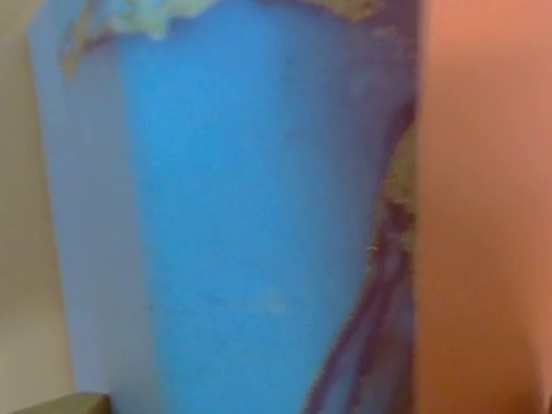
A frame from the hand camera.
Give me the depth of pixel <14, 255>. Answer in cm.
12.4cm
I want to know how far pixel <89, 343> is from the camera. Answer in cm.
10.6cm
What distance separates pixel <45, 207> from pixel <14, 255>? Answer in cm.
1.1cm
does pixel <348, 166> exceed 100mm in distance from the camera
No
